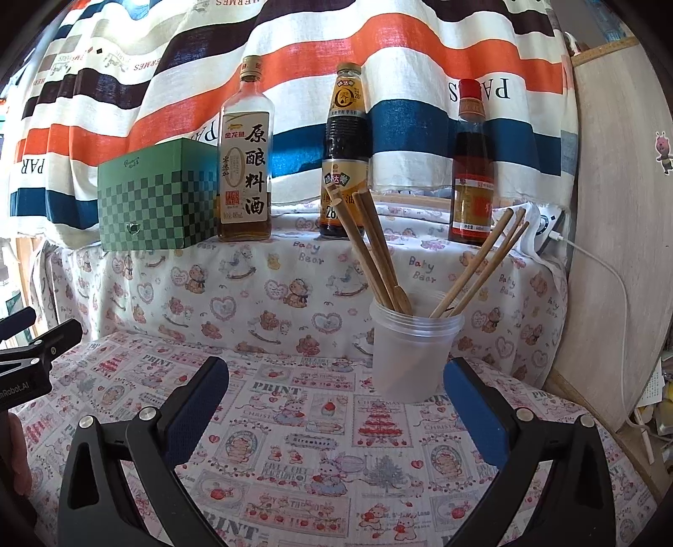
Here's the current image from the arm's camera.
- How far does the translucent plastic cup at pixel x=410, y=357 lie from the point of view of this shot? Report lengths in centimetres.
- 22.6 centimetres
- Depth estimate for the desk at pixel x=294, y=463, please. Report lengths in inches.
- 6.7 inches
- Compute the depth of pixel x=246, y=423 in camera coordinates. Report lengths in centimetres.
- 20.6 centimetres
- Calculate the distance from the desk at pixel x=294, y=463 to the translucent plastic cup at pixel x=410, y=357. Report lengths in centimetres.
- 14.0 centimetres
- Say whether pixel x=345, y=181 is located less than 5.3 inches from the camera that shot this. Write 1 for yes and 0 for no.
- 0
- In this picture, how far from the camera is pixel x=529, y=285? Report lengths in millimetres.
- 281 millimetres
